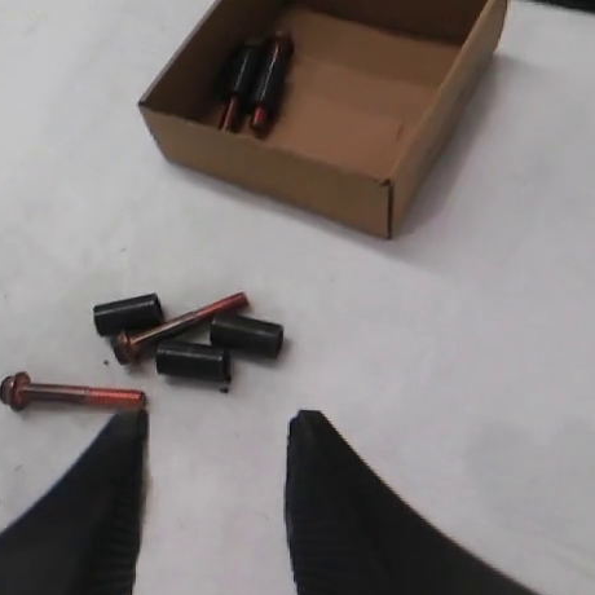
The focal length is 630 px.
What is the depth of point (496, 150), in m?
0.344
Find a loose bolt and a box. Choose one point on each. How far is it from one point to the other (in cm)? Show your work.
Loose bolt: pixel (73, 392), depth ≈ 31.7 cm
Box: pixel (317, 175), depth ≈ 31.1 cm
Offset in the image plane ≈ 16.2 cm
Depth offset = 31.7 − 31.1 = 0.6 cm
Straight-line distance = √(offset in the image plane² + depth offset²) = √(16.2² + 0.6²) = 16.2 cm
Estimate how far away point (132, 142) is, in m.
0.400
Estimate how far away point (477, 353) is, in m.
0.294
